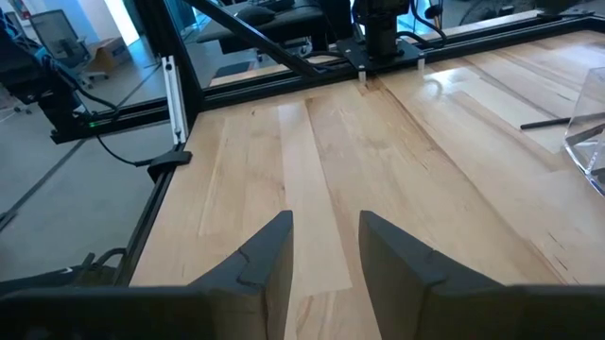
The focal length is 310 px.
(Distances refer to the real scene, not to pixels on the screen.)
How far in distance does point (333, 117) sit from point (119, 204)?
1.780m

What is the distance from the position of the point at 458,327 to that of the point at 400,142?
0.340 metres

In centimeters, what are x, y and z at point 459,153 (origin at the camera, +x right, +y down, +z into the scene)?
(17.5, -2.1, 33.6)

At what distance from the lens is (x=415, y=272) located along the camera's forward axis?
0.219ft

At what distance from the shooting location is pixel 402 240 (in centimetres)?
8.1

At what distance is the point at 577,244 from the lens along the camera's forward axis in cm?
22.7

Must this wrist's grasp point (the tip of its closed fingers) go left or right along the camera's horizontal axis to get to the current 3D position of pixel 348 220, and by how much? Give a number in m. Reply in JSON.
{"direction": "right", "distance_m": 0.035}

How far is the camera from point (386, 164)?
343 millimetres

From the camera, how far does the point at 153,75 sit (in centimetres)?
365.8

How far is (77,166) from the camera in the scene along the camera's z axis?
2.324 meters

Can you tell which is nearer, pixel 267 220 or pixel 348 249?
pixel 348 249

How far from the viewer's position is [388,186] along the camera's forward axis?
316mm

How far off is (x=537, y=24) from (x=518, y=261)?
56.2cm

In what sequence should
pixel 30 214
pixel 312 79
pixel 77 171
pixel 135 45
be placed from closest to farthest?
pixel 312 79 < pixel 30 214 < pixel 77 171 < pixel 135 45

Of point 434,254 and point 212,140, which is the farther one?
point 212,140

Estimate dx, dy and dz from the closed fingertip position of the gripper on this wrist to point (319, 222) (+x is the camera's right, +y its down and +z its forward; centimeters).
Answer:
(0.8, 2.9, 18.4)

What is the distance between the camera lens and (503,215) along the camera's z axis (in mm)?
260

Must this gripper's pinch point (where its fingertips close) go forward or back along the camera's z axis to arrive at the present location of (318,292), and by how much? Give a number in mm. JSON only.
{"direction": "forward", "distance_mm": 127}

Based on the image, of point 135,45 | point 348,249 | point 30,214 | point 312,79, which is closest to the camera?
point 348,249

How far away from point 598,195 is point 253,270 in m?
0.327

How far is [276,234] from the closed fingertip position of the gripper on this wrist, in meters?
0.031

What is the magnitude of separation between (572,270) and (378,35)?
0.443 meters

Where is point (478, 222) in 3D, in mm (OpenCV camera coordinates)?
(152, 42, 260)

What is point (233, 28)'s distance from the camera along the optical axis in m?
0.502

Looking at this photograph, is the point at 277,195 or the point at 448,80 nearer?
the point at 277,195

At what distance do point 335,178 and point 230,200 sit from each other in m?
0.120

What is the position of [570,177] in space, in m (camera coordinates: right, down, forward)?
(0.248, 0.004, 0.280)
